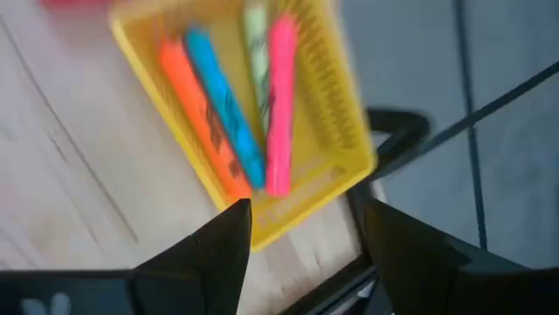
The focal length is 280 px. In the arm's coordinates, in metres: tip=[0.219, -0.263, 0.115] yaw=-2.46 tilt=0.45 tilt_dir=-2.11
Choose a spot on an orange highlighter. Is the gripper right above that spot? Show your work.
Orange highlighter: pixel (203, 116)
Where the gripper would land: (236, 157)
Offset right in the picture: about -0.021 m
Offset up in the picture: about 0.028 m
Picture right, in the arm's axes = (cos(yaw), sin(yaw)) = (cos(-2.46), sin(-2.46)) = (-0.777, -0.630)
Picture up, in the arm's axes = (-sin(yaw), cos(yaw)) = (0.630, -0.777)
Move = offset right * picture right + offset up * picture up = -0.021 * (-0.777, -0.630) + 0.028 * (0.630, -0.777) = (0.034, -0.009) m
Goal = tip + move = (0.219, -0.263) + (0.034, -0.009) = (0.253, -0.272) m
Length of the move = sqrt(0.034^2 + (-0.009)^2) = 0.035 m
Lined up (within 0.02 m)? 0.035 >= 0.02, so no
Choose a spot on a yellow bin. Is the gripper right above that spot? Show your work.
Yellow bin: pixel (334, 157)
Where the gripper would land: (236, 157)
Offset right in the picture: about 0.082 m
Offset up in the picture: about -0.006 m
Picture right, in the arm's axes = (cos(yaw), sin(yaw)) = (cos(-2.46), sin(-2.46)) = (-0.777, -0.630)
Picture up, in the arm's axes = (-sin(yaw), cos(yaw)) = (0.630, -0.777)
Move = offset right * picture right + offset up * picture up = 0.082 * (-0.777, -0.630) + (-0.006) * (0.630, -0.777) = (-0.067, -0.047) m
Goal = tip + move = (0.219, -0.263) + (-0.067, -0.047) = (0.152, -0.310) m
Length of the move = sqrt((-0.067)^2 + (-0.047)^2) = 0.082 m
Lined up (within 0.02 m)? 0.082 >= 0.02, so no
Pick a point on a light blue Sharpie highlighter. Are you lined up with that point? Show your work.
Light blue Sharpie highlighter: pixel (198, 47)
Where the gripper would land: (236, 157)
Offset right in the picture: about -0.022 m
Offset up in the picture: about 0.072 m
Picture right, in the arm's axes = (cos(yaw), sin(yaw)) = (cos(-2.46), sin(-2.46)) = (-0.777, -0.630)
Picture up, in the arm's axes = (-sin(yaw), cos(yaw)) = (0.630, -0.777)
Move = offset right * picture right + offset up * picture up = -0.022 * (-0.777, -0.630) + 0.072 * (0.630, -0.777) = (0.062, -0.042) m
Goal = tip + move = (0.219, -0.263) + (0.062, -0.042) = (0.281, -0.305) m
Length of the move = sqrt(0.062^2 + (-0.042)^2) = 0.075 m
Lined up (within 0.02 m)? 0.075 >= 0.02, so no
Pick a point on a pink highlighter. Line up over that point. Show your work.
Pink highlighter: pixel (284, 29)
Where the gripper would land: (236, 157)
Offset right in the picture: about 0.032 m
Offset up in the picture: about 0.086 m
Picture right, in the arm's axes = (cos(yaw), sin(yaw)) = (cos(-2.46), sin(-2.46)) = (-0.777, -0.630)
Picture up, in the arm's axes = (-sin(yaw), cos(yaw)) = (0.630, -0.777)
Move = offset right * picture right + offset up * picture up = 0.032 * (-0.777, -0.630) + 0.086 * (0.630, -0.777) = (0.029, -0.087) m
Goal = tip + move = (0.219, -0.263) + (0.029, -0.087) = (0.248, -0.350) m
Length of the move = sqrt(0.029^2 + (-0.087)^2) = 0.092 m
Lined up before moving (within 0.02 m)? 0.092 >= 0.02, so no
